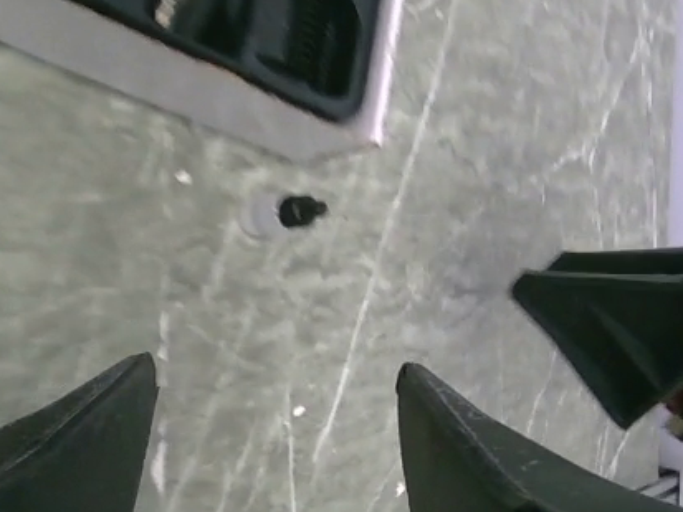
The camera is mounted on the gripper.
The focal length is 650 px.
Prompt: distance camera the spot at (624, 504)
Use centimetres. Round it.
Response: About 7 cm.

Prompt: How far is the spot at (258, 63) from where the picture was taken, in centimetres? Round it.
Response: About 28 cm.

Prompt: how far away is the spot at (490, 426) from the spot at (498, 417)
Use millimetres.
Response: About 413 mm.

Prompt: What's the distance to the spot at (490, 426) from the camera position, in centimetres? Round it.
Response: About 10 cm.

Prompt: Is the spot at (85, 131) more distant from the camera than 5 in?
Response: Yes.

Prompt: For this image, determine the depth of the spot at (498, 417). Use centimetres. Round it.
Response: About 49 cm.

